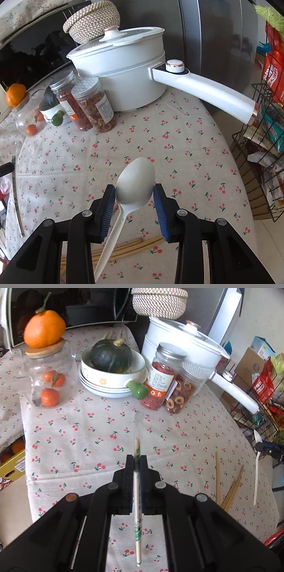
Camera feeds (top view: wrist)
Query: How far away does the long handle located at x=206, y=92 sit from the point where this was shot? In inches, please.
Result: ~7.4 in
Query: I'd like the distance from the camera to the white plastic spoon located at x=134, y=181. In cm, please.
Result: ~11.9 cm
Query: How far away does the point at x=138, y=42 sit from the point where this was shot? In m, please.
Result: ~0.186 m
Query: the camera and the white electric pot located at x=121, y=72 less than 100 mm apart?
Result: no
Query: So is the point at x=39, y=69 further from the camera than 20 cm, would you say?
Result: yes
